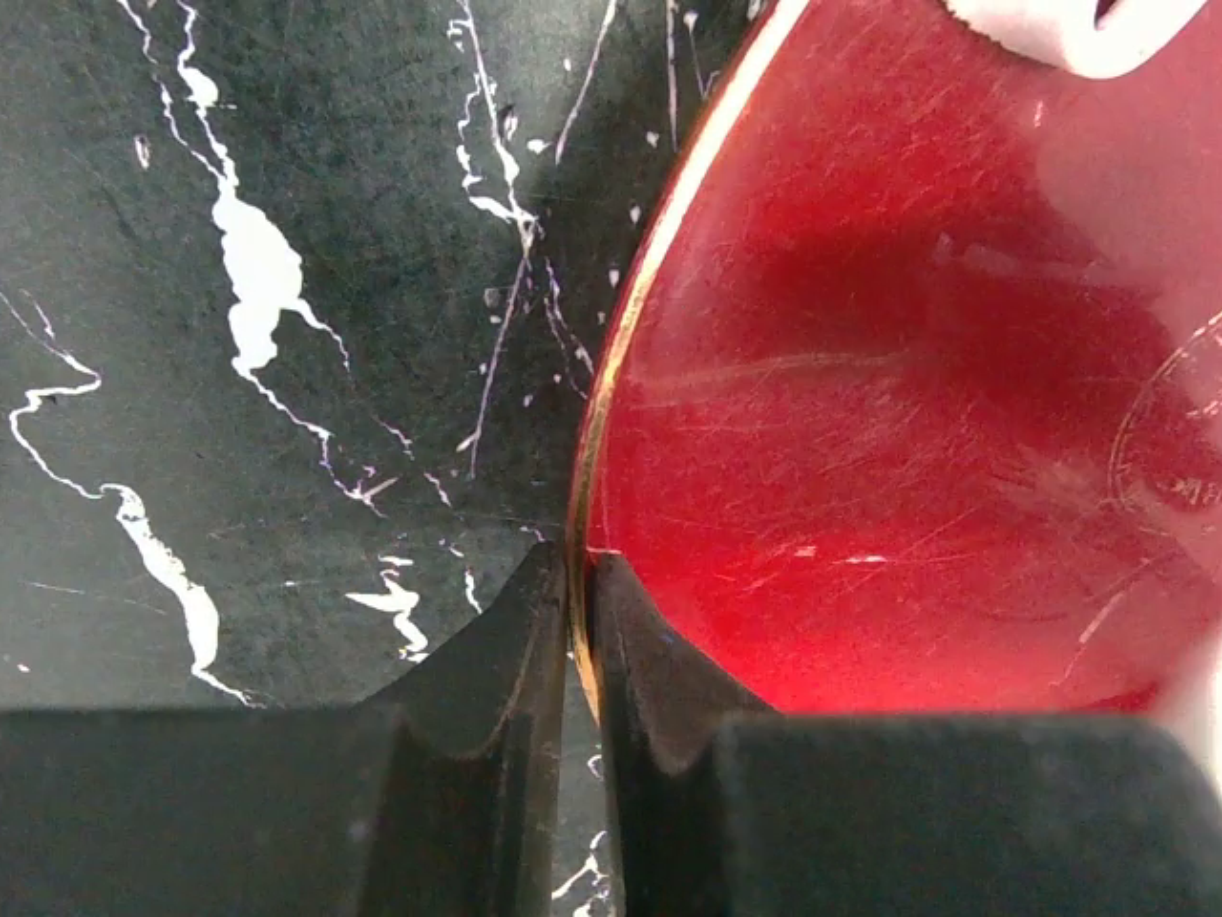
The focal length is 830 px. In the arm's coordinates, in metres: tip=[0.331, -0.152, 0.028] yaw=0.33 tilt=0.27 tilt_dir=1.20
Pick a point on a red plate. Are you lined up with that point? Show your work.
Red plate: at (972, 428)
Going straight down, the gripper lands at: (577, 564)
Gap right in the image ~ 0.078 m
Gap up in the image ~ 0.015 m
Image right, in the arm's axes = (cos(yaw), sin(yaw)) = (cos(0.33), sin(0.33)) = (0.946, 0.324)
Image up, in the arm's axes = (-sin(yaw), cos(yaw)) = (-0.324, 0.946)
Move = gap right * image right + gap up * image up = 0.078 * (0.946, 0.324) + 0.015 * (-0.324, 0.946) = (0.069, 0.039) m
Goal = tip + move = (0.331, -0.152) + (0.069, 0.039) = (0.400, -0.113) m
Distance to move = sqrt(0.069**2 + 0.039**2) = 0.079 m
Lined up (within 0.02 m)? 0.079 >= 0.02, so no
